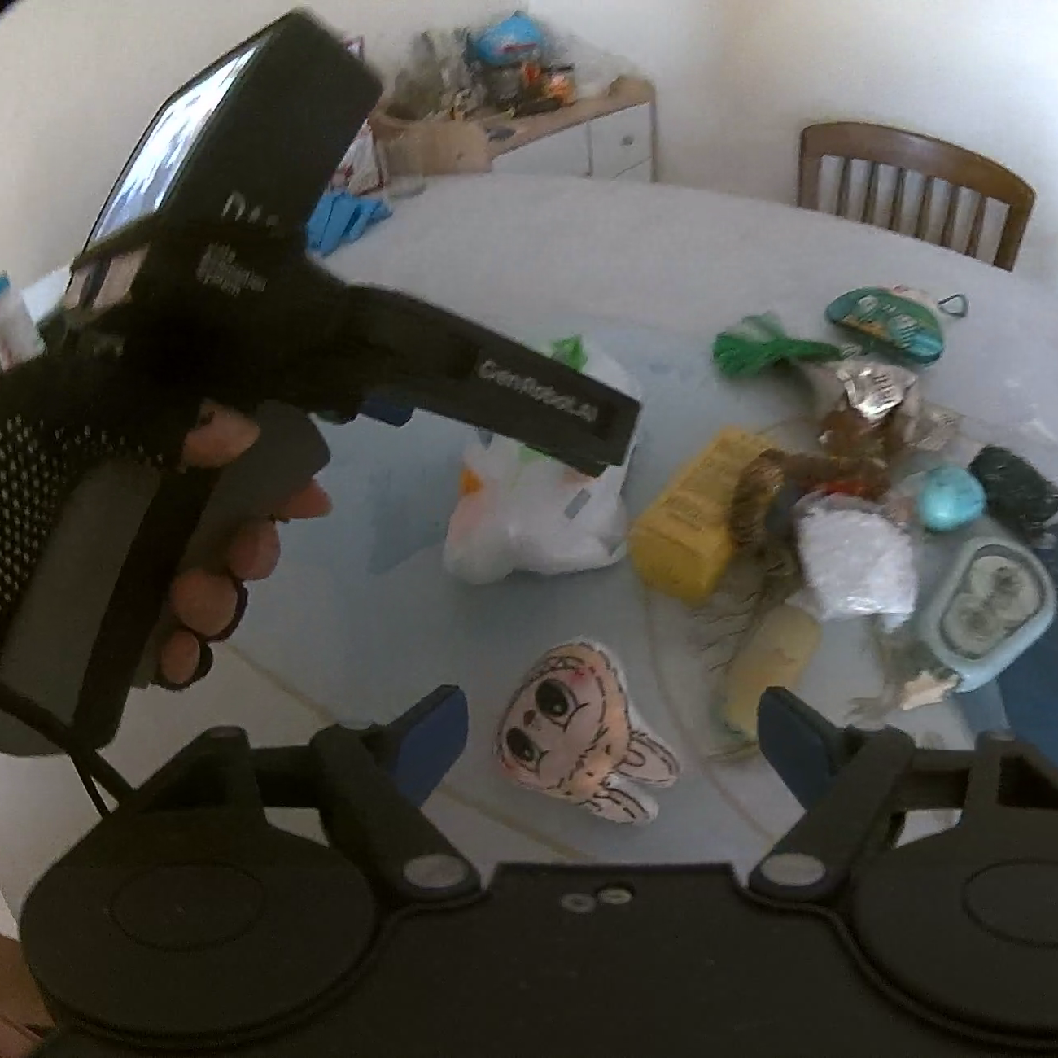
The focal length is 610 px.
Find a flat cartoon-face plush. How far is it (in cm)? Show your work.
Pixel: (581, 754)
Endpoints: (517, 689), (676, 780)
Size in the image = sqrt((676 - 517)^2 + (780 - 689)^2) = 183 px
Physical size: about 5.5 cm
Distance from the camera = focal length * physical size / size in the image = 610 * 5.5 / 183 = 18.3 cm
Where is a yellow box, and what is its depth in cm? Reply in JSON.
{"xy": [695, 522], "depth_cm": 22.1}
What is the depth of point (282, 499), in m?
0.155
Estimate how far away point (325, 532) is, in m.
0.270
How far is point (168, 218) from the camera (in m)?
0.088
